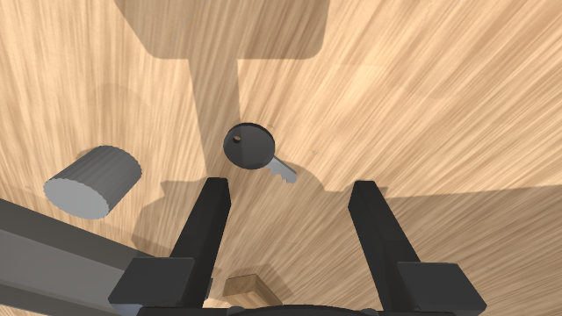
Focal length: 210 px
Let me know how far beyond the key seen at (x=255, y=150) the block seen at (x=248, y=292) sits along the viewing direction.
6.3 centimeters

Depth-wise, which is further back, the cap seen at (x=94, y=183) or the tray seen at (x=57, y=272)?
the tray

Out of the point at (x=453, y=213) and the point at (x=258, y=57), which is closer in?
the point at (x=258, y=57)

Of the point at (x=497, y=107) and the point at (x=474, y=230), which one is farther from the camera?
the point at (x=474, y=230)

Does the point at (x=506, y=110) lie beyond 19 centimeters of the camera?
no

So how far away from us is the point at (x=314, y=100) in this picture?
9.1 centimeters

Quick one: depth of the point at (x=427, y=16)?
7.3 centimeters

